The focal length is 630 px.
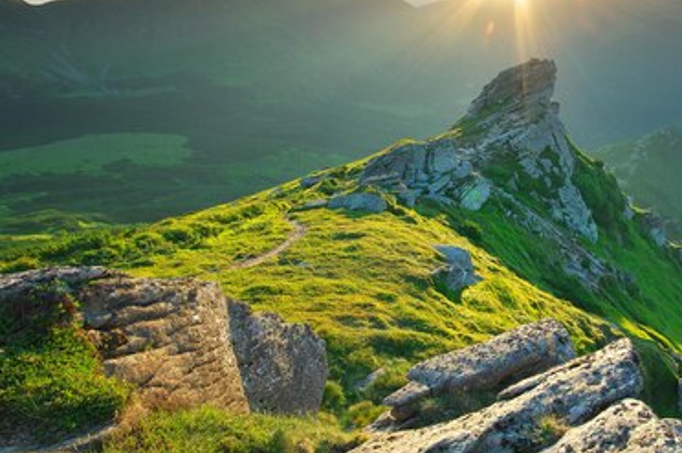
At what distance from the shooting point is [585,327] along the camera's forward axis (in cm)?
4186

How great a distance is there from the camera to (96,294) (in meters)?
18.6

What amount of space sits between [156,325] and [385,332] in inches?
526

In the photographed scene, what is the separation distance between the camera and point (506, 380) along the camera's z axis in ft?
64.0

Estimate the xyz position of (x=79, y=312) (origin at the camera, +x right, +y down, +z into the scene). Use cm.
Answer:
(-685, 231, 1792)

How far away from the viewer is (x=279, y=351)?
23.3 m

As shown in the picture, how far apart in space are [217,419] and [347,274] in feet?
69.8

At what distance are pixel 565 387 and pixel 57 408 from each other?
1146cm

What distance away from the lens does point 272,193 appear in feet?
226

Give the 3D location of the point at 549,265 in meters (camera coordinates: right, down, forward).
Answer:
(20.91, 3.94, 61.01)

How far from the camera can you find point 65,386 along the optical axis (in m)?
15.7

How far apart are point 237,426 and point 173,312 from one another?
4961mm

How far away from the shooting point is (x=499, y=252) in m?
55.3

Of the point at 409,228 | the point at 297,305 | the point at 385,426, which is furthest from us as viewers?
the point at 409,228

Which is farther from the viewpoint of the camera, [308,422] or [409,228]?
[409,228]

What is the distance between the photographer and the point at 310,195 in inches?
2372

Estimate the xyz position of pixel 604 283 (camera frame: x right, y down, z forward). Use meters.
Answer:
(29.09, 6.38, 66.41)

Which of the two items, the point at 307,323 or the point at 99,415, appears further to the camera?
the point at 307,323

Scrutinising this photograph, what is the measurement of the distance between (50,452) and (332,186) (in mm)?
50546

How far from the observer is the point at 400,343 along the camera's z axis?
29370 millimetres

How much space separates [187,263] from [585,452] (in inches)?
1217

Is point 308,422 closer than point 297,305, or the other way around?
point 308,422

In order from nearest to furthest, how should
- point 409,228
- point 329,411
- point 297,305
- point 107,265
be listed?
point 329,411, point 297,305, point 107,265, point 409,228
